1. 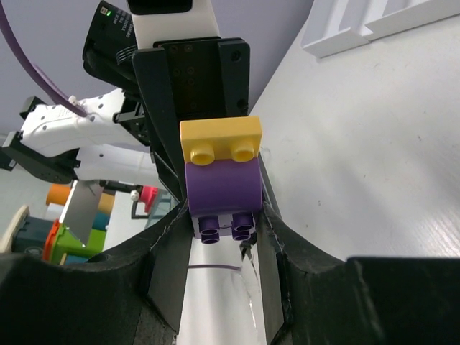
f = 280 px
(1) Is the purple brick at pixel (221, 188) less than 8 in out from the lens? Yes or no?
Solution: yes
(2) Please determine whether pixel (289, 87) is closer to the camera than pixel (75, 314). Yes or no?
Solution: no
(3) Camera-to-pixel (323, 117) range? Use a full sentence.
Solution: The camera is separated from pixel (323, 117) by 18.4 in.
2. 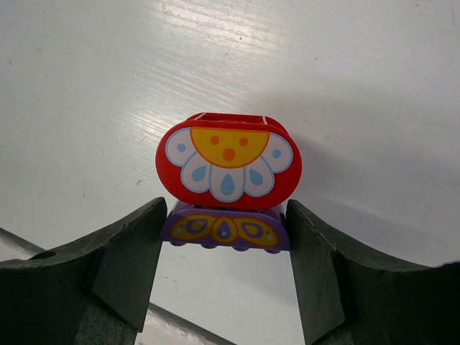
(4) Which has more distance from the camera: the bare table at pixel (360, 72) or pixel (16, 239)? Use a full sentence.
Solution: Between pixel (16, 239) and the bare table at pixel (360, 72), the greater distance from the camera belongs to pixel (16, 239).
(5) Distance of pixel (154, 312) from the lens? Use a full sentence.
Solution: The depth at pixel (154, 312) is 10.2 in.
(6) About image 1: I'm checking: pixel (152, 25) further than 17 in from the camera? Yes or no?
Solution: no
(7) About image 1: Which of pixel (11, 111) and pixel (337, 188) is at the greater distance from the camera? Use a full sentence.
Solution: Out of pixel (11, 111) and pixel (337, 188), the one further from the camera is pixel (11, 111).
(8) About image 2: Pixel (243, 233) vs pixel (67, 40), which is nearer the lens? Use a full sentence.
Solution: Between pixel (67, 40) and pixel (243, 233), the nearer to the camera turns out to be pixel (243, 233).
